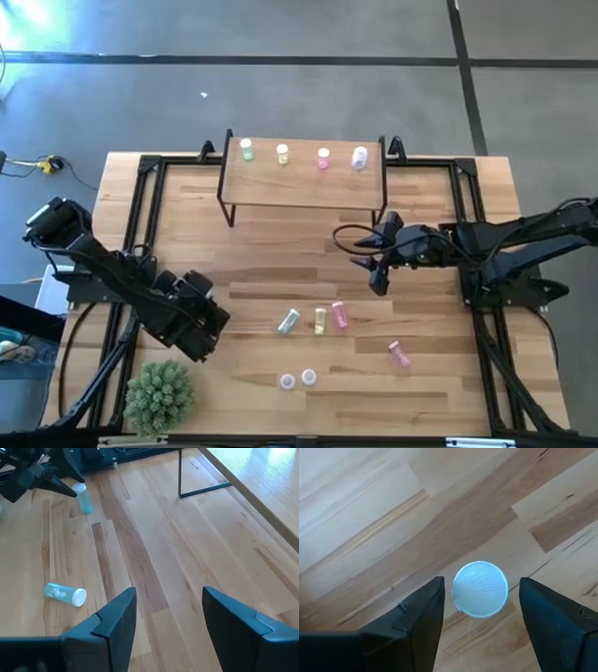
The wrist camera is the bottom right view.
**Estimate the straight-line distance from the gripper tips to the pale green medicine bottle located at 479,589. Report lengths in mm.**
The gap is 6 mm.

